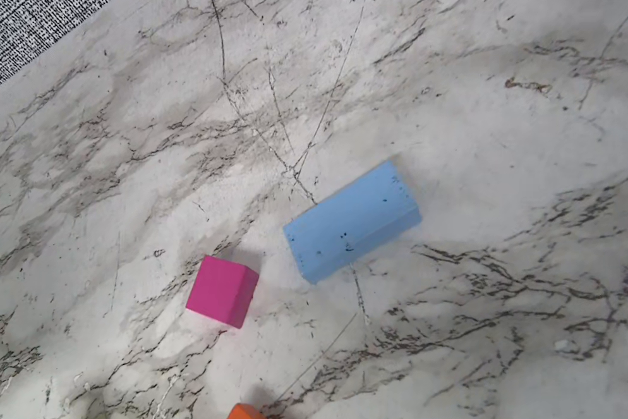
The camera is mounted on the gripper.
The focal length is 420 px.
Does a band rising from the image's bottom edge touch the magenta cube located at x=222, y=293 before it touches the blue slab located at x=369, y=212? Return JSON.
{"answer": "yes"}
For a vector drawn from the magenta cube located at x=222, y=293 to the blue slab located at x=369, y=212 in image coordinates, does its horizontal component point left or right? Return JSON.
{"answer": "right"}
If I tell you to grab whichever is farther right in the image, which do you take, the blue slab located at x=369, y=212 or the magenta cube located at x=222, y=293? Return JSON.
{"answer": "the blue slab"}
